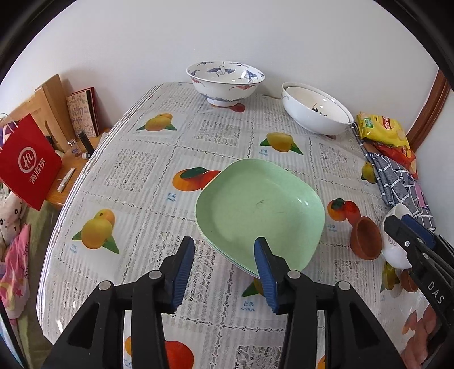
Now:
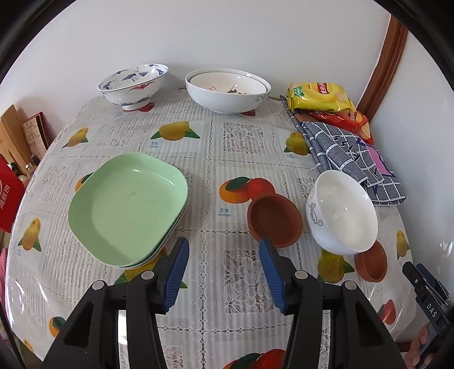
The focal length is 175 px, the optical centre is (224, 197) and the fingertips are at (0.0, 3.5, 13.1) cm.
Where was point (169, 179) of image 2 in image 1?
[298, 194]
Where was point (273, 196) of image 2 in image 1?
[367, 221]
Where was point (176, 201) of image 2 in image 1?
[305, 216]
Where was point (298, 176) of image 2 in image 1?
[372, 202]
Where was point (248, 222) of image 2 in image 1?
[350, 239]
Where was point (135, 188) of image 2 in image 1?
[262, 196]
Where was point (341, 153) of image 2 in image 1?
[402, 189]
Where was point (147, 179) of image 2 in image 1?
[273, 189]
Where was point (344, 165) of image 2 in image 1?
[403, 198]
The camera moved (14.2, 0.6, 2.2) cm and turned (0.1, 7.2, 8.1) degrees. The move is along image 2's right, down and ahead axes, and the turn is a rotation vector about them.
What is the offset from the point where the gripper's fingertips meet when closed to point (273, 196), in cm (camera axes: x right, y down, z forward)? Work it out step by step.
Match in image 1: (367, 221)
Lens distortion: too large to triangulate
Depth ~ 21.5 cm
Right of the camera ~ 6.2 cm
Down from the camera ~ -0.1 cm
Offset = (right, down, depth) - fingertips = (6.2, -0.1, 21.5) - (0.0, 3.5, 13.1) = (6.2, -3.6, 8.4) cm
If I closed now, would that point be between the fingertips? no
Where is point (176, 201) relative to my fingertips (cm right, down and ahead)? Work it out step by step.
Match in image 1: (305, 216)
Lens distortion: too large to triangulate
Depth ~ 20.8 cm
Right of the camera ~ -5.9 cm
Down from the camera ~ 0.5 cm
Offset = (right, down, depth) - fingertips = (-5.9, 0.5, 20.8) - (0.0, 3.5, 13.1) = (-5.9, -3.0, 7.7) cm
If I closed now, would that point be between the fingertips? no
